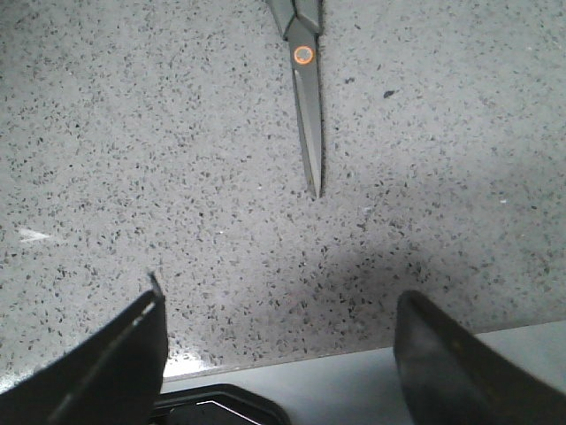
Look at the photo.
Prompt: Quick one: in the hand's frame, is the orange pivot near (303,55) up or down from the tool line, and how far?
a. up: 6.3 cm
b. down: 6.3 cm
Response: a. up: 6.3 cm

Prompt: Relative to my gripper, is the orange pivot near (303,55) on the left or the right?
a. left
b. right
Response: b. right

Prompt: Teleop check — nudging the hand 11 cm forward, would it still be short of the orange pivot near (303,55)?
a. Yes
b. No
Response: a. Yes

